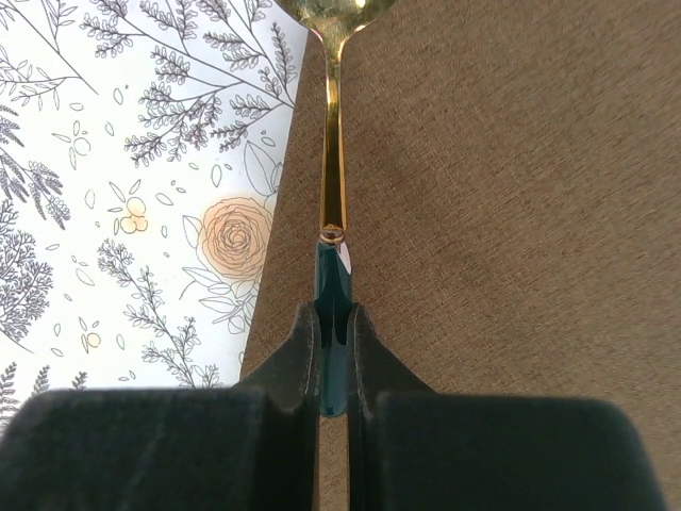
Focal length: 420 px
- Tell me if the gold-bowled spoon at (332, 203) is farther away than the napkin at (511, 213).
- Nope.
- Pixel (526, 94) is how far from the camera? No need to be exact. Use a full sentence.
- The camera sees pixel (526, 94) at a depth of 176 mm.
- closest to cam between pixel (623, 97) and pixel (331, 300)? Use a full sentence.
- For pixel (623, 97) versus pixel (331, 300), closer to the camera is pixel (331, 300).
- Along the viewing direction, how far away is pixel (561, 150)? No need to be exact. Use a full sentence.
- The range from the camera to pixel (561, 150) is 179 mm.
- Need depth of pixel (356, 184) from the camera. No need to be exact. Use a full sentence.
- From the look of it, pixel (356, 184) is 184 mm from the camera.
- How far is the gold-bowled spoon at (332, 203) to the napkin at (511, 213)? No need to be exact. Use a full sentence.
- The vector from the gold-bowled spoon at (332, 203) to the napkin at (511, 213) has a length of 95 mm.
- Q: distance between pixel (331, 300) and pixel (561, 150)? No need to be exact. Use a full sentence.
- The direct distance between pixel (331, 300) and pixel (561, 150) works out to 123 mm.
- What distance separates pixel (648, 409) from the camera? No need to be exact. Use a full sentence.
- In camera coordinates, pixel (648, 409) has a depth of 196 mm.
